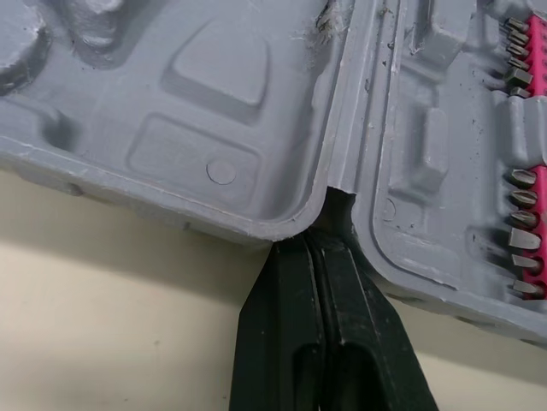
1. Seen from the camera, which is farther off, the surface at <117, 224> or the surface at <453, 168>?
the surface at <453, 168>
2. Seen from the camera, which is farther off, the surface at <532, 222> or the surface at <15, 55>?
the surface at <532, 222>
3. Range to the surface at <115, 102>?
around 9.0 cm
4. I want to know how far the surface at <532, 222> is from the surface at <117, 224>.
around 12.7 cm
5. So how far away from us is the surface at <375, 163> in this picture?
around 8.6 cm
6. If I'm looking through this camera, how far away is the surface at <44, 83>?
around 8.3 cm
